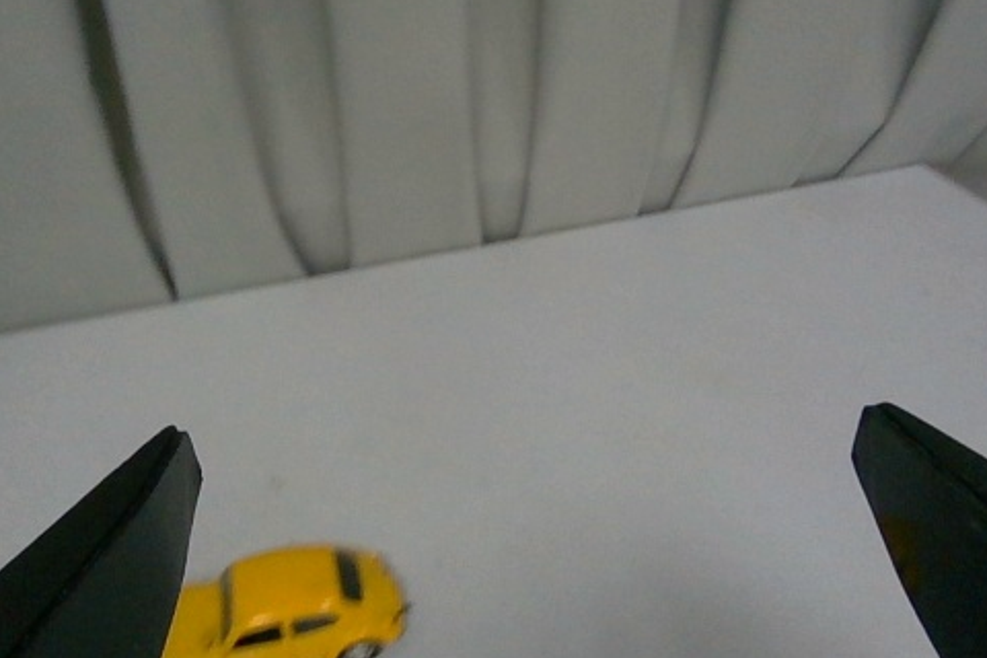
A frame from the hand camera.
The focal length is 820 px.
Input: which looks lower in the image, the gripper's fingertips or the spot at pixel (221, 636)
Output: the spot at pixel (221, 636)
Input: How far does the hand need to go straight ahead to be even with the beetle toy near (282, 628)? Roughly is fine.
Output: 130 mm
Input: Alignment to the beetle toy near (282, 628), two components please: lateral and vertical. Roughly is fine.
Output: left by 65 mm, down by 225 mm
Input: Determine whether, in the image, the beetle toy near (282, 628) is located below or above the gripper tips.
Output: below
